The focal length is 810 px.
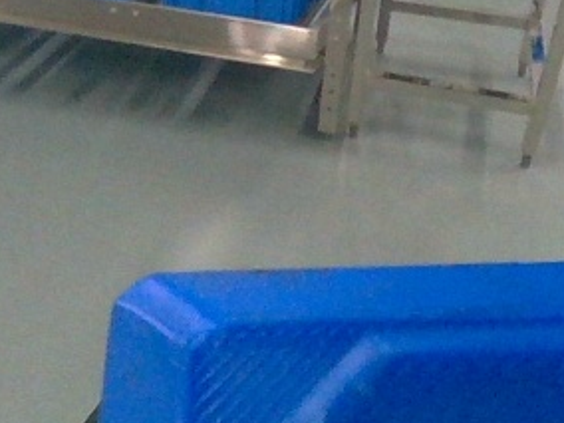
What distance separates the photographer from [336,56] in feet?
6.540

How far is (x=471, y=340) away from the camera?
62mm

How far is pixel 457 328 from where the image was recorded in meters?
0.065

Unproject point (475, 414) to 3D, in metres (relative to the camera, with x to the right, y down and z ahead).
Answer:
(0.014, 0.015, 0.059)

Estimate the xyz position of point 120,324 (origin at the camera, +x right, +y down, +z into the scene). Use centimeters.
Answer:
(-1.7, 1.2, 8.7)

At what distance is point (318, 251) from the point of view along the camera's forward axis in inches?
69.31

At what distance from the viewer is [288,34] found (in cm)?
184.8

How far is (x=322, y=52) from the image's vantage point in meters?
1.953

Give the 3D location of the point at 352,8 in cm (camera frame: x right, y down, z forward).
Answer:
(17.6, -51.0, 199.0)

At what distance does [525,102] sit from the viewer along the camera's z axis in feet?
6.526

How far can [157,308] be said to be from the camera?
0.268 ft

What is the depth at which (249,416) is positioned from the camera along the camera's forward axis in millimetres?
73
